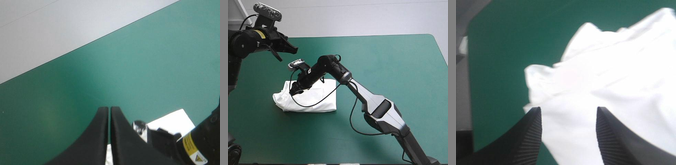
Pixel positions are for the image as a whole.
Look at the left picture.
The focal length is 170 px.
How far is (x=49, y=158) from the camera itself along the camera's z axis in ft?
1.552

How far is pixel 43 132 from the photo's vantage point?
51.2 cm

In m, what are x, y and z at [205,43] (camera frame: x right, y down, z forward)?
(0.307, -0.096, 0.547)

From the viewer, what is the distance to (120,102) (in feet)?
1.665

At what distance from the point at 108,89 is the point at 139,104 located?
10.8 cm

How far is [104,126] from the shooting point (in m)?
0.089

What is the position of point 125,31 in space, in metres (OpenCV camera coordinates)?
(0.063, -0.160, 0.638)

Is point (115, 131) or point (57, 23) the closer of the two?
point (115, 131)

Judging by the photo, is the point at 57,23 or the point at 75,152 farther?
the point at 57,23

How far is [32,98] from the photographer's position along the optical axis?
1.897 ft

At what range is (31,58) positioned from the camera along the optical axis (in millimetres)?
654

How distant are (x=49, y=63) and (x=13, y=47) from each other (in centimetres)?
17.8

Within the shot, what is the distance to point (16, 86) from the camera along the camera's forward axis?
2.027ft

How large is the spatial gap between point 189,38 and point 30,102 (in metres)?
0.567

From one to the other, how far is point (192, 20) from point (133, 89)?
1.072 feet

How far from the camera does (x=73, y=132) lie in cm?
49.2

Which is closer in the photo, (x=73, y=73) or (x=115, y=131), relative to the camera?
(x=115, y=131)
